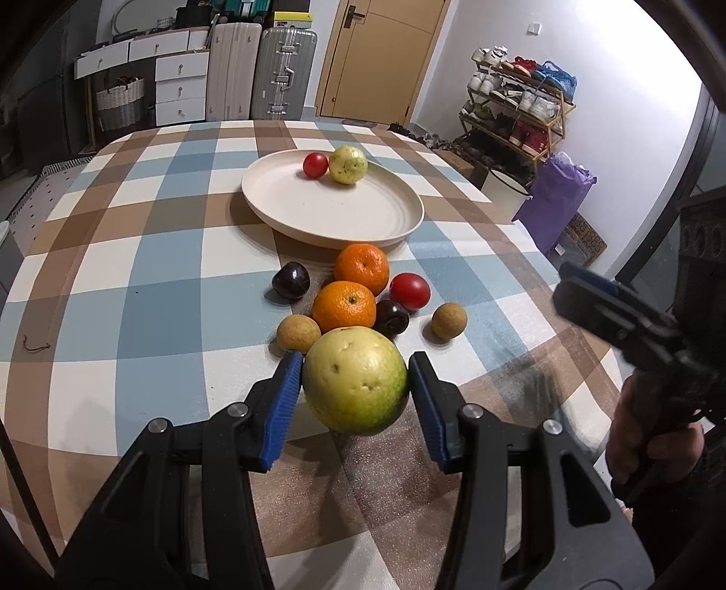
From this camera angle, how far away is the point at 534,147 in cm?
112.9

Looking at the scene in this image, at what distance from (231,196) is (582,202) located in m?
1.639

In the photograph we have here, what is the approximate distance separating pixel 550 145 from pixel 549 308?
1407 mm

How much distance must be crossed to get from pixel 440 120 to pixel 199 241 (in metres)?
2.477

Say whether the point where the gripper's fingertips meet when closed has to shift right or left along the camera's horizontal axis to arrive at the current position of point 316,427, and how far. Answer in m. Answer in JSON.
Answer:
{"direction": "left", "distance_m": 0.022}

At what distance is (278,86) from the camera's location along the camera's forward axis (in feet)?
4.480

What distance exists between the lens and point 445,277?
0.861 ft

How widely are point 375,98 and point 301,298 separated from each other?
2.527m

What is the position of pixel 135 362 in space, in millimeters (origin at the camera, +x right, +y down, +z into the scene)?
(-141, 50, 133)

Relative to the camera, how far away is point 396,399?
0.343 feet

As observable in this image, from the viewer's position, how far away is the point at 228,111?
4.555 feet

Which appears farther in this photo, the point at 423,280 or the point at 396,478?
the point at 423,280

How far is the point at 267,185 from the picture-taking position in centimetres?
28.8

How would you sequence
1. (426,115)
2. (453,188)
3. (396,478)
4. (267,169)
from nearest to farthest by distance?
(396,478)
(267,169)
(453,188)
(426,115)

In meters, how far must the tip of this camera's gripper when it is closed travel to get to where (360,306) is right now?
0.046

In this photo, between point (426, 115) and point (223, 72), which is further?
point (426, 115)

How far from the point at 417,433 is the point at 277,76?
1.853m

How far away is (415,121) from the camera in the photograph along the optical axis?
2364 mm

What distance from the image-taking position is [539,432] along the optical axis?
0.063 m

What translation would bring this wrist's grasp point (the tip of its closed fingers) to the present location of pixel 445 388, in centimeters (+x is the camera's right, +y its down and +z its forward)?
(3.3, 0.3, -3.8)

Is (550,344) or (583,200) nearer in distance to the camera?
(550,344)

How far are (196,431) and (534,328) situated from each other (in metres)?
0.296

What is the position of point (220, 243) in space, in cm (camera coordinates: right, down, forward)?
(-11.6, -3.5, 22.0)

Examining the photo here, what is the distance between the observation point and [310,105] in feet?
6.481

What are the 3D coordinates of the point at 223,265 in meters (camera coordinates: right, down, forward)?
(-0.106, -0.015, 0.206)

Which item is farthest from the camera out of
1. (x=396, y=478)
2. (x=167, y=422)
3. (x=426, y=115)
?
(x=426, y=115)

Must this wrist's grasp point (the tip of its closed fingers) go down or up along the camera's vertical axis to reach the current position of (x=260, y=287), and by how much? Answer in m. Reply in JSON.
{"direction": "up", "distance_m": 0.032}
